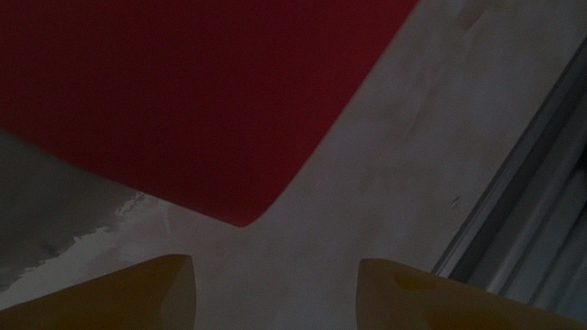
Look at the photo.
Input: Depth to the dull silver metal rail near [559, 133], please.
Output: 256 millimeters
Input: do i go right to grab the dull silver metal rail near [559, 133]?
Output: Yes
